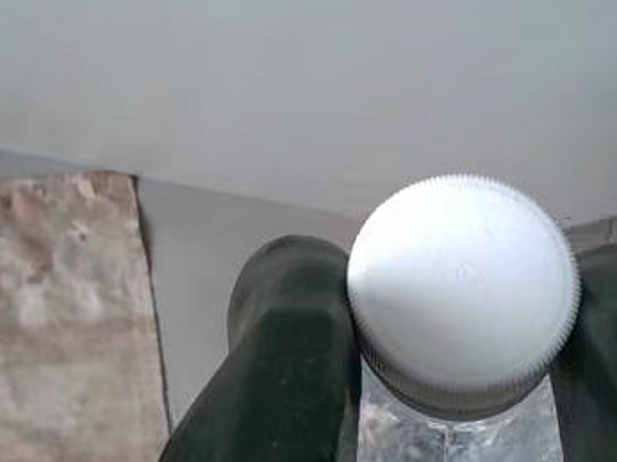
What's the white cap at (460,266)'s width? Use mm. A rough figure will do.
28 mm
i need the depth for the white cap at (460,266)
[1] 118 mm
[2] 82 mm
2
